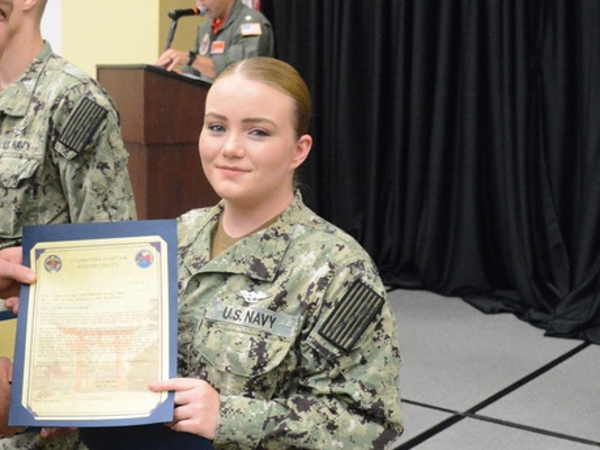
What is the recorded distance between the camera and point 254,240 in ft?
4.21

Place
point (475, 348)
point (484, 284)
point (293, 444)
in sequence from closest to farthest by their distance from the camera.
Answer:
point (293, 444)
point (475, 348)
point (484, 284)

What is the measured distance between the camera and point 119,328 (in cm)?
116

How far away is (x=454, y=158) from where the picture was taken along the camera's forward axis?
486 cm

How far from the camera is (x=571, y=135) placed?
4.49 meters

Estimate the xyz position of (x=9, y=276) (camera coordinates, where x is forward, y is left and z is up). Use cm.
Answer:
(123, 40, -7)

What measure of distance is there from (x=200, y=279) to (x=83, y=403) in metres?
0.28

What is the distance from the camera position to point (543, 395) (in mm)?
3314

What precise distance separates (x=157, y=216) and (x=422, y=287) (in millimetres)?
2037

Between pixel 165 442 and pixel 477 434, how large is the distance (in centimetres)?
193

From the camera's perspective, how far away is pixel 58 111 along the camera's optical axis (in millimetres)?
1701

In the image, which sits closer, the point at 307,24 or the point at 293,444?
the point at 293,444

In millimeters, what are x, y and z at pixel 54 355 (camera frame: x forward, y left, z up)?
(1149, 317, -168)

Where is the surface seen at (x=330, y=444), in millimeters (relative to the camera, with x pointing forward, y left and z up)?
(1167, -36, -277)

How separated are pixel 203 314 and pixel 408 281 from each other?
3.80 m

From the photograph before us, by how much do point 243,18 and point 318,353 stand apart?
142 inches

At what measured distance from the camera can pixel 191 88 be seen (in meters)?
3.49

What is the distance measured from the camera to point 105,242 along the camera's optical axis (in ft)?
3.95

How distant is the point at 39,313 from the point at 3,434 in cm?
16

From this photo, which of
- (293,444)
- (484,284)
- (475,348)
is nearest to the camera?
(293,444)

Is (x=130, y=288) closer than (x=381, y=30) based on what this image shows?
Yes

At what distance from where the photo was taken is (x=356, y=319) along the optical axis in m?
1.20

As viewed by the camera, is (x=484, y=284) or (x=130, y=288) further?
(x=484, y=284)
